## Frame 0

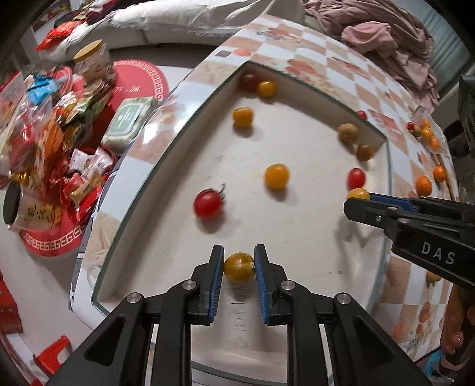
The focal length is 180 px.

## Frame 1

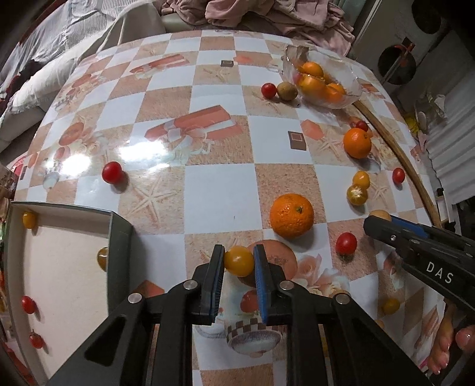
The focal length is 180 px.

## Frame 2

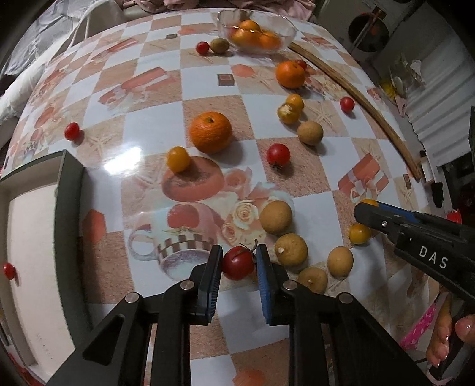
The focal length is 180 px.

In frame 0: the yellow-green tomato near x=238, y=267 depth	11.4 centimeters
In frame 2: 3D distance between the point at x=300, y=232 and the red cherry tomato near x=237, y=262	7.1 centimeters
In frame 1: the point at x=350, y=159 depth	19.3 centimeters
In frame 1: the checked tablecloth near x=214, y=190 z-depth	16.0 centimeters
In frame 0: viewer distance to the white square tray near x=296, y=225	15.3 centimeters
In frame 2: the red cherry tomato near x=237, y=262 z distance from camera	10.8 centimeters
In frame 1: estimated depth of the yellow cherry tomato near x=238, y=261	10.7 centimeters
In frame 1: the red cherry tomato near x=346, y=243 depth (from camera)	14.1 centimeters
